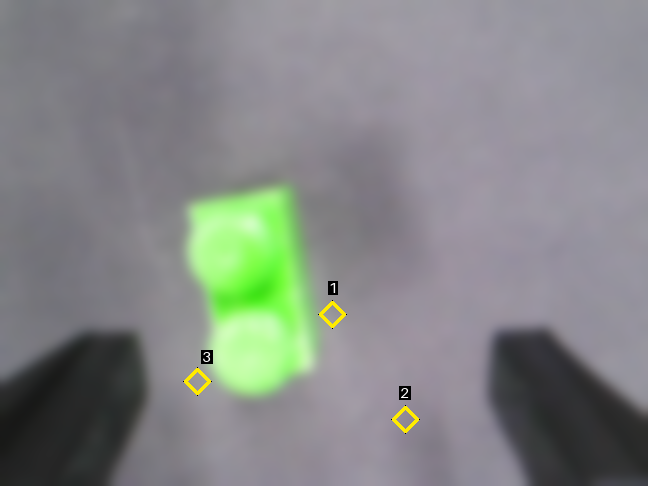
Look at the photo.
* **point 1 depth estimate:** 19.8 centimetres
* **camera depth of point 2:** 19.9 centimetres
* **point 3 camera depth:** 20.1 centimetres
